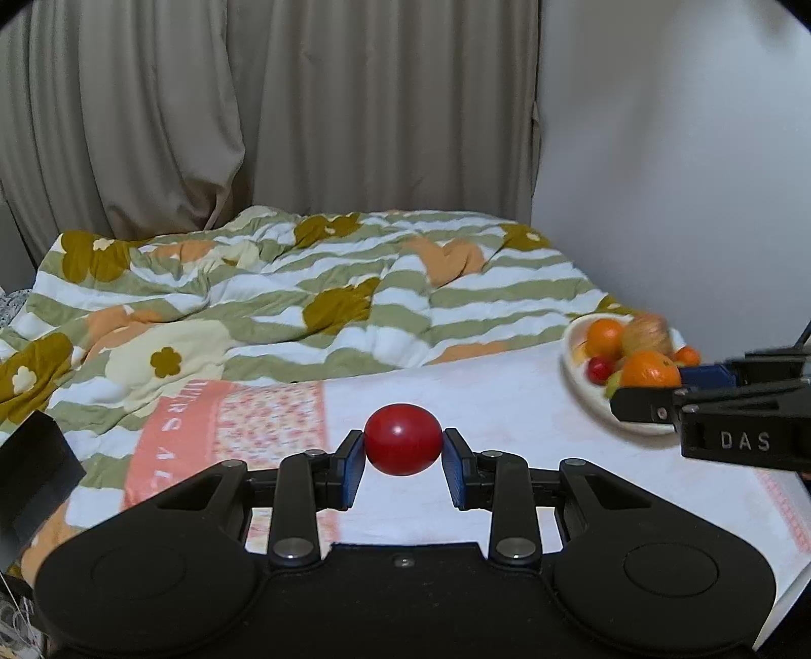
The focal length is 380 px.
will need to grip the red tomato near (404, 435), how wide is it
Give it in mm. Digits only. 30
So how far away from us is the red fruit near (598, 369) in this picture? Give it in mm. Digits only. 383
